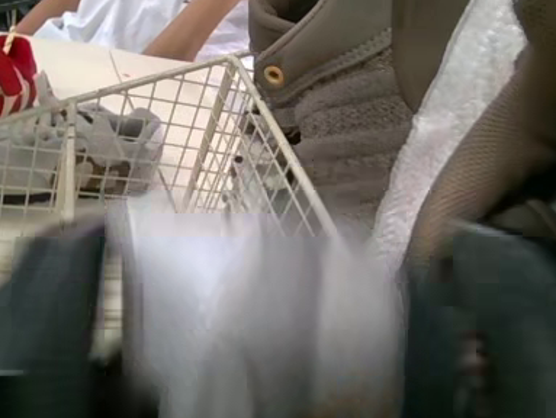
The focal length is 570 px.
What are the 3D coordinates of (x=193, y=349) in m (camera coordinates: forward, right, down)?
(0.077, -0.012, 0.019)

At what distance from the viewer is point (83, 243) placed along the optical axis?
83 millimetres

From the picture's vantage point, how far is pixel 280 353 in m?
0.079

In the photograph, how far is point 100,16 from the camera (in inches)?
35.42

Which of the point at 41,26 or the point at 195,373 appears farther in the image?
the point at 41,26

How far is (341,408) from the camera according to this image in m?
0.078

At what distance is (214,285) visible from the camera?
0.082 m

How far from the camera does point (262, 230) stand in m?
0.092

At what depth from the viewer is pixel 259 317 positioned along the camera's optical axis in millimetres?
81

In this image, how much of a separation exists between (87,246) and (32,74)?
1.529 ft

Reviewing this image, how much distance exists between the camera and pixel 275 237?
0.091 m

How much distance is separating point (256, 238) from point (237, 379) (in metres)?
0.023

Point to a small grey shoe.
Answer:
(57, 154)

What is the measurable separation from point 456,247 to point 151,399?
5.4 centimetres

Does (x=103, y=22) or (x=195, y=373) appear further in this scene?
(x=103, y=22)

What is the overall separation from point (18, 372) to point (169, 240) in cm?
3.3

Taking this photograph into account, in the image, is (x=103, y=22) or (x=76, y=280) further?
(x=103, y=22)

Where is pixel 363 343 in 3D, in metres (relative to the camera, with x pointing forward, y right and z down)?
(0.083, 0.012, 0.019)
